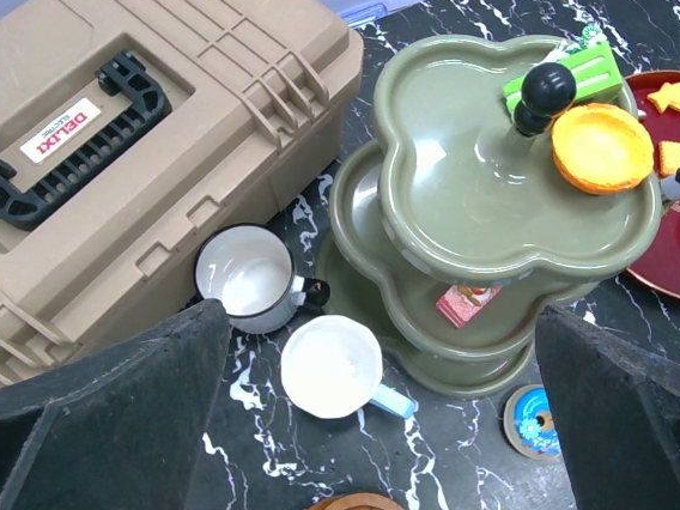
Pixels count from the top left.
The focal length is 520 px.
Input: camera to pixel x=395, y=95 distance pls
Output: about 34.4 centimetres
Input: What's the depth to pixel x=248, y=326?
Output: about 47.7 centimetres
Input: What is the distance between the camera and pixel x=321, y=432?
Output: about 51.6 centimetres
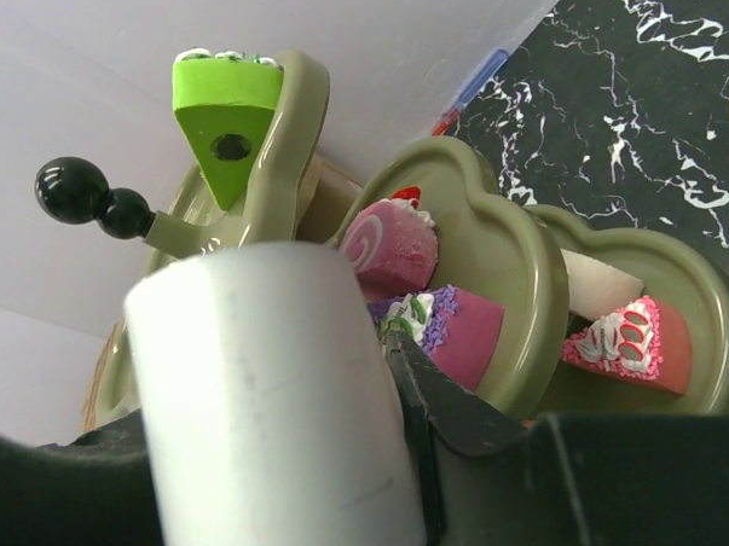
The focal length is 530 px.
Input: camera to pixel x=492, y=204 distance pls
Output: about 25.8 centimetres
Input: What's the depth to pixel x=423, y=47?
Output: about 56.4 centimetres
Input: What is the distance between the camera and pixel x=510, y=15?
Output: about 53.9 centimetres
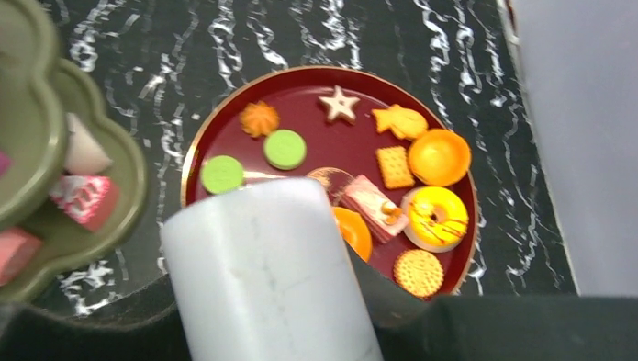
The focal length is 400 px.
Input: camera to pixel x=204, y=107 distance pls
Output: about 44.3 centimetres
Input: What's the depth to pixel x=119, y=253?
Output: about 11.3 centimetres
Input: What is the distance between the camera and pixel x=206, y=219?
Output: about 7.8 centimetres
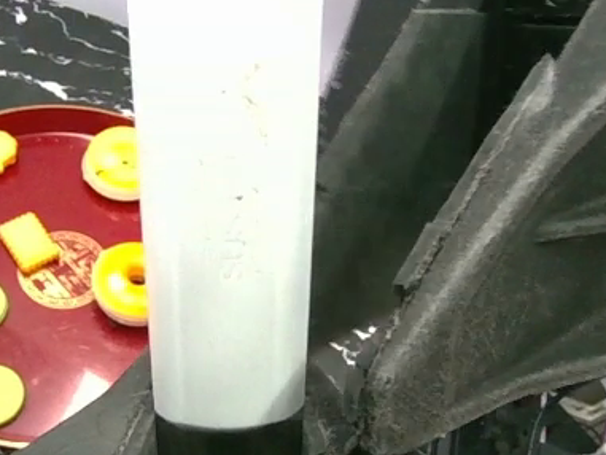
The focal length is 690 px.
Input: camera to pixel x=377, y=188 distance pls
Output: about 11.7 centimetres
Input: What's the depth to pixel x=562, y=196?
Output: about 9.6 centimetres
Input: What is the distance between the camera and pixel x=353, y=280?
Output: about 11.8 centimetres
